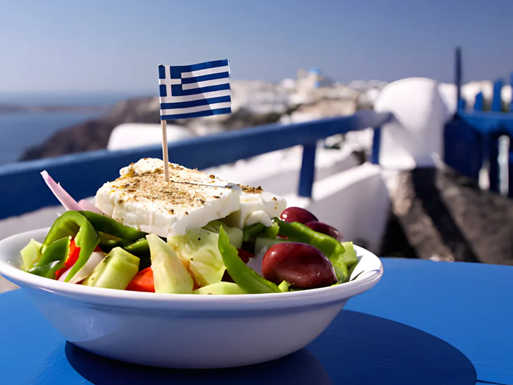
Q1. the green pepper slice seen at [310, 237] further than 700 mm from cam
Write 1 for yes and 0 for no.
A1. 0

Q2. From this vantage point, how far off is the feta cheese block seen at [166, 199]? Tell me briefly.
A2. Depth: 408 mm.

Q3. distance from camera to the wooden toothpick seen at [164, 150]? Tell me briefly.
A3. 449 mm, roughly.

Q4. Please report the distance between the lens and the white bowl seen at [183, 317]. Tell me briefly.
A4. About 344 mm.

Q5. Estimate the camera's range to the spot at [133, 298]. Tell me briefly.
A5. Its depth is about 338 mm.

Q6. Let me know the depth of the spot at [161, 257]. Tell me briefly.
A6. About 367 mm from the camera.

